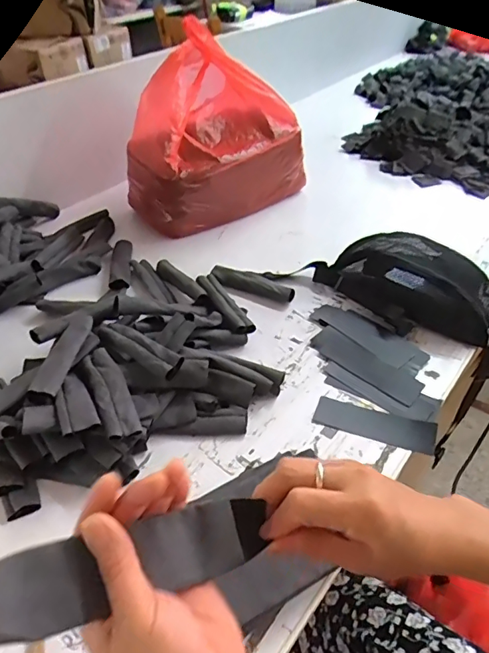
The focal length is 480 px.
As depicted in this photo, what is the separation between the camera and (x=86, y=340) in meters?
0.64

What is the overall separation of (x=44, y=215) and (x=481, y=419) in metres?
1.40

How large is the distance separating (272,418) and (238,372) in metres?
0.07

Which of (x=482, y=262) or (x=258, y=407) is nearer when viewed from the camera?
(x=258, y=407)

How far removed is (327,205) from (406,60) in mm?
664

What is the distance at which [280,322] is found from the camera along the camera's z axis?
0.76m

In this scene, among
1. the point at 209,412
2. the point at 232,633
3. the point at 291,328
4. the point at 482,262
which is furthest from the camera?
the point at 482,262

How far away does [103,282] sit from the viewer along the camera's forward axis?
86.0 centimetres

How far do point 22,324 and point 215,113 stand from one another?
0.54 metres

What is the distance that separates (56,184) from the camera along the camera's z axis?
1.01 meters

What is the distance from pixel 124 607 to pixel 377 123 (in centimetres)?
125.6

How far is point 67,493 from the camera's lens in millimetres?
543

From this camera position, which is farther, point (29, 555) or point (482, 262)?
point (482, 262)

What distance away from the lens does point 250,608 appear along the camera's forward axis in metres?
0.44

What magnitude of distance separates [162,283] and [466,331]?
0.49 meters

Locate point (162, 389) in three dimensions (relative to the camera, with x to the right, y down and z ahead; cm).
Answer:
(-10.3, 7.9, 59.9)

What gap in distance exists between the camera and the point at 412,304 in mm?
725

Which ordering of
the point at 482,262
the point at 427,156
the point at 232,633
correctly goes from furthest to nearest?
the point at 427,156, the point at 482,262, the point at 232,633

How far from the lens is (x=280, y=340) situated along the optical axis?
0.73 metres

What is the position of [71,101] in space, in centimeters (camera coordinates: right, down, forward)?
(-33.5, -43.5, 92.2)

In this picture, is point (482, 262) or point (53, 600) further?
point (482, 262)

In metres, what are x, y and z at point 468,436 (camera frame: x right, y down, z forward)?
(0.713, 0.350, 1.517)

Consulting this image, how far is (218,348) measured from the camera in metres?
0.70
